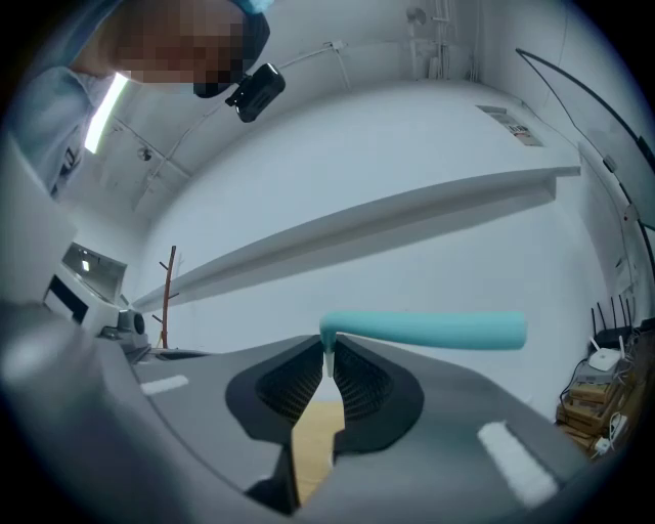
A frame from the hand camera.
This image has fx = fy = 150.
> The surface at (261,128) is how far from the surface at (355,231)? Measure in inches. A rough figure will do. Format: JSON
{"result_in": 63}
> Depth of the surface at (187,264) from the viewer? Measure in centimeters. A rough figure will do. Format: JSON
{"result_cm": 86}
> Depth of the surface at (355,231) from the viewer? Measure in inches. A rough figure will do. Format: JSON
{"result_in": 28}
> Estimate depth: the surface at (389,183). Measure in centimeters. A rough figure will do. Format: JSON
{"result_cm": 56}
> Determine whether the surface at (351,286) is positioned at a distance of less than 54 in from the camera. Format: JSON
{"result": true}
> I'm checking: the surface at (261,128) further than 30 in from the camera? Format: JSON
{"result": true}
